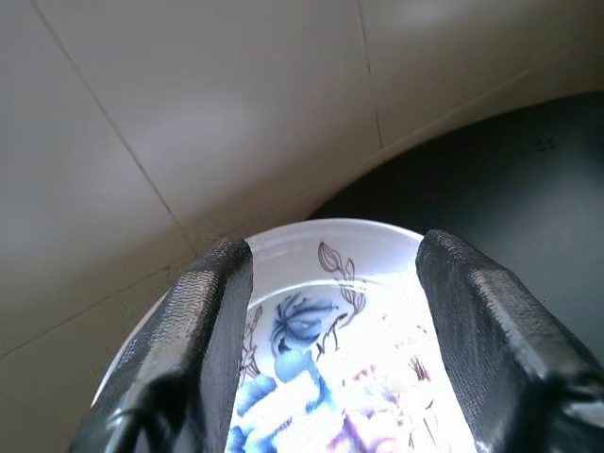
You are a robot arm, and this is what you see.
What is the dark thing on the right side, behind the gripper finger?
It is a smooth, dark object with a curved edge.
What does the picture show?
Two dark gripper fingers are held apart over a white dish with a floral pattern, with a dark curved object and pale tiles behind it.
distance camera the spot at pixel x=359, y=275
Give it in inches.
It's roughly 9.4 inches from the lens.
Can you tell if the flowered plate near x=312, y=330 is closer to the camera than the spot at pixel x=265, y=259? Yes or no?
yes
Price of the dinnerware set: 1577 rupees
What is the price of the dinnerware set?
1577 rupees
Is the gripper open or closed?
The gripper is open.
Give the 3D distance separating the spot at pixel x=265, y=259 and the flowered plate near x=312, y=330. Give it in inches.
roughly 2.5 inches
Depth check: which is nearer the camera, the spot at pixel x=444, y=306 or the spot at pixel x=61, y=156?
It looks like the spot at pixel x=444, y=306 is nearer.
